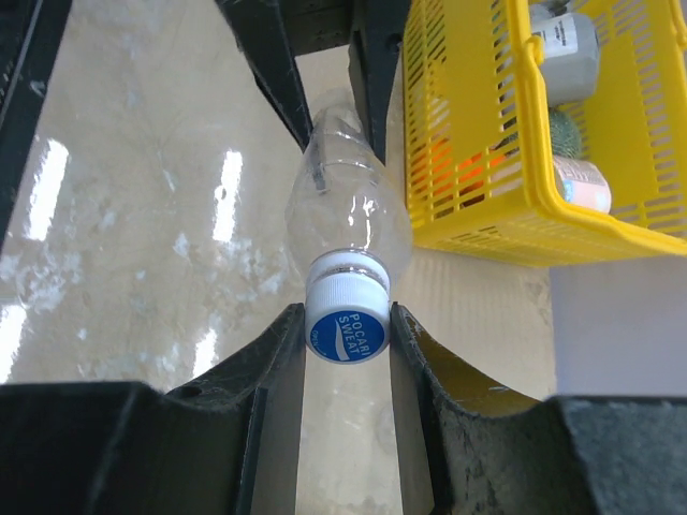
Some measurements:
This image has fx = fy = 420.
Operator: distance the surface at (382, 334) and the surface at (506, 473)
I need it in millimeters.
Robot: 96 mm
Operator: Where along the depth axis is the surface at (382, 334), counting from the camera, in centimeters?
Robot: 14.0 cm
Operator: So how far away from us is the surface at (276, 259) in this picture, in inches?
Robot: 18.4 in
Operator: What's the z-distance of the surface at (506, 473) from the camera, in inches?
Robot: 1.7 in
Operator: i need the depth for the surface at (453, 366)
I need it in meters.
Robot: 0.090 m
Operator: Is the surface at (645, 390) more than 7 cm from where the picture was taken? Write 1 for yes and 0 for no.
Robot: 0
